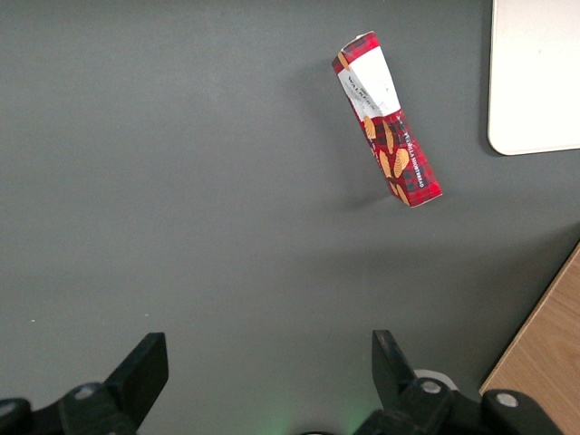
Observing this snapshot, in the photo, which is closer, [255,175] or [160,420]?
[255,175]

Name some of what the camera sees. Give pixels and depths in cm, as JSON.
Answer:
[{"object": "tray", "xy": [535, 77], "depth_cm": 48.1}, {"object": "box", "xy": [389, 118], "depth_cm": 41.0}]

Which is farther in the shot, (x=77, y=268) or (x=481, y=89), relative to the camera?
(x=77, y=268)

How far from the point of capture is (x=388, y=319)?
1.961 ft

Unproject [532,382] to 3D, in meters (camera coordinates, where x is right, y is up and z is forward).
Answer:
(0.360, -0.241, 0.525)

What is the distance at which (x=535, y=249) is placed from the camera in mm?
553

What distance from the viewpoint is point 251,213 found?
1.823 ft

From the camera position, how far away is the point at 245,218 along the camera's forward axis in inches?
21.98

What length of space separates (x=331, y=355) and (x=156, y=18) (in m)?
0.596

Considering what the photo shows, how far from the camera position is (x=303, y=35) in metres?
0.482

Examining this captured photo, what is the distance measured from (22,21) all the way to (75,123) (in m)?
0.145

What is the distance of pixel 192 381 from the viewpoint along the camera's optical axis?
651 mm

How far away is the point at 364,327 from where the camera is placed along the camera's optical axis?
60.4cm

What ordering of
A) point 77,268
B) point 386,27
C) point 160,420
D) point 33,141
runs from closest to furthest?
point 386,27 < point 33,141 < point 77,268 < point 160,420

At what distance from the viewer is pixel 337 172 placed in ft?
1.745

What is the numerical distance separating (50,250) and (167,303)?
0.701ft

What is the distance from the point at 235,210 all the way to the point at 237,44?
23.9 cm

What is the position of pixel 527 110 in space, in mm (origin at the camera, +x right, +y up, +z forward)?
(332, 158, 492)
